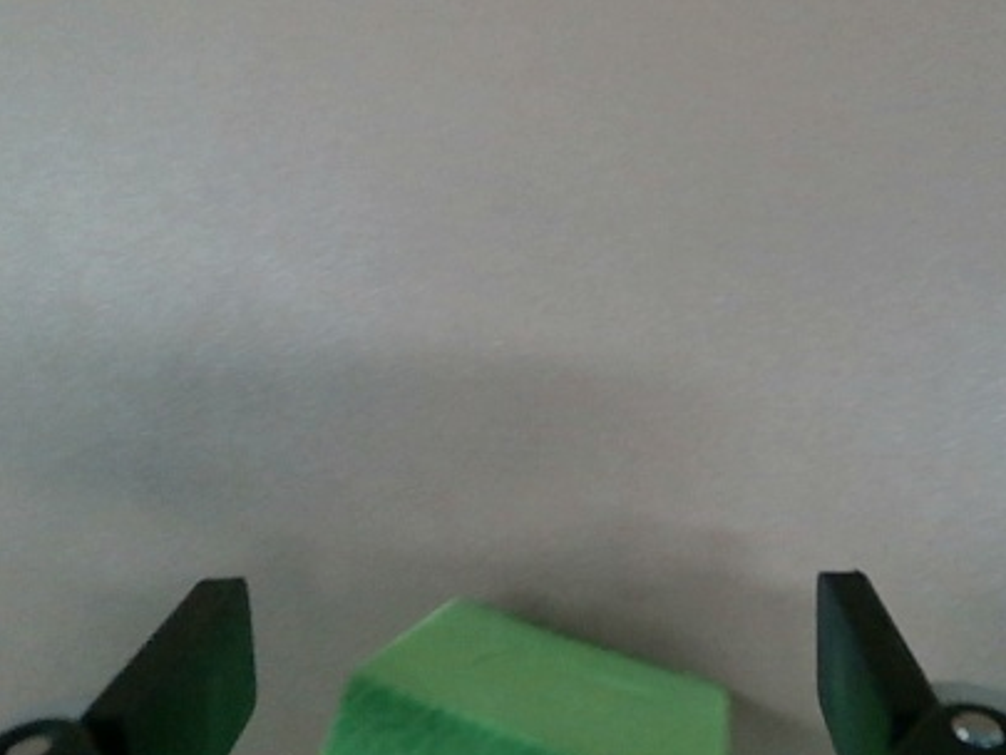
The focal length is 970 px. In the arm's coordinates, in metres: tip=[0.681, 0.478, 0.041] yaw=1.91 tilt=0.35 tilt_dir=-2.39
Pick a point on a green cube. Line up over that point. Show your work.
Green cube: pixel (522, 718)
Going straight down, the gripper lands at: (577, 557)
Offset right in the picture ≈ 0.000 m
Offset up in the picture ≈ -0.019 m
Picture right, in the arm's axes = (cos(yaw), sin(yaw)) = (cos(1.91), sin(1.91)) = (-0.333, 0.943)
Picture up, in the arm's axes = (-sin(yaw), cos(yaw)) = (-0.943, -0.333)
Move = offset right * picture right + offset up * picture up = 0.000 * (-0.333, 0.943) + (-0.019) * (-0.943, -0.333) = (0.018, 0.006) m
Target = tip + move = (0.681, 0.478) + (0.018, 0.006) = (0.699, 0.484) m
Length of the move = sqrt(0.018^2 + 0.006^2) = 0.019 m
Lined up to begin with (within 0.02 m)? 0.019 < 0.02, so yes
